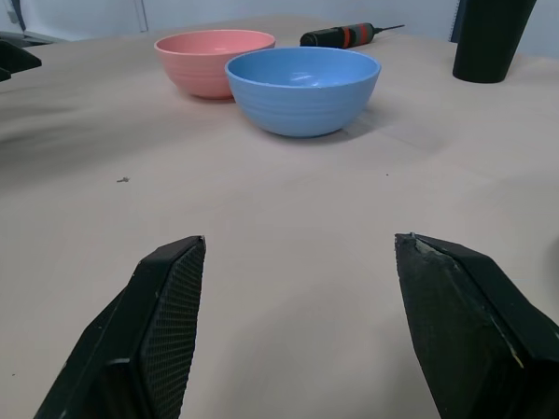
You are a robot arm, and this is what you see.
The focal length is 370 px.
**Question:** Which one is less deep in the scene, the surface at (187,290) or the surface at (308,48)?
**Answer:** the surface at (187,290)

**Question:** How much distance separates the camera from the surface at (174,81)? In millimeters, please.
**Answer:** 382 millimetres

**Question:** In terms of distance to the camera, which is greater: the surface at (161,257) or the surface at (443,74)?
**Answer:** the surface at (443,74)

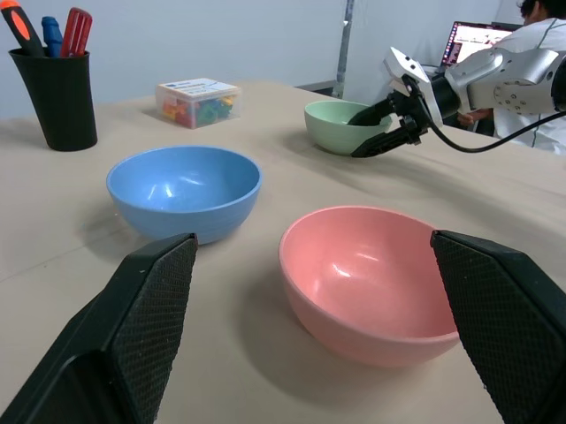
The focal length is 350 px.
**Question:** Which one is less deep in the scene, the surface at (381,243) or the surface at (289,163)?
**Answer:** the surface at (381,243)

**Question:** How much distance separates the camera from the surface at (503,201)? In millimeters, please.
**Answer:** 422 millimetres

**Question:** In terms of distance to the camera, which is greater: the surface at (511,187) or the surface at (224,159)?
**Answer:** the surface at (511,187)

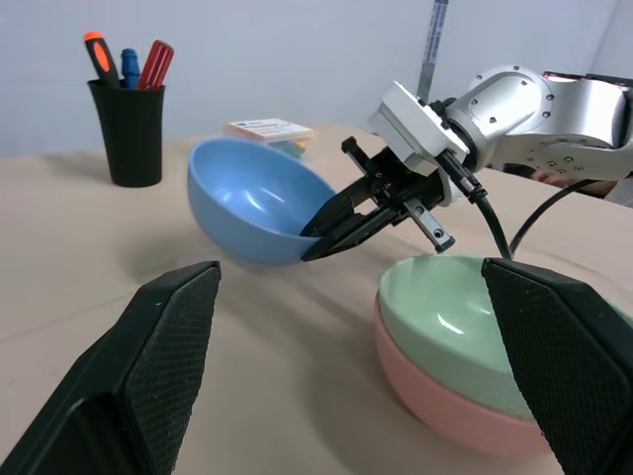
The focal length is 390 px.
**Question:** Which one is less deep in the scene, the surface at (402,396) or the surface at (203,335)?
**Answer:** the surface at (203,335)

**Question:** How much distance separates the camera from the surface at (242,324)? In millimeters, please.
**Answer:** 283 millimetres

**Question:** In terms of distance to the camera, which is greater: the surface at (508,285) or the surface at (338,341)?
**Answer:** the surface at (338,341)

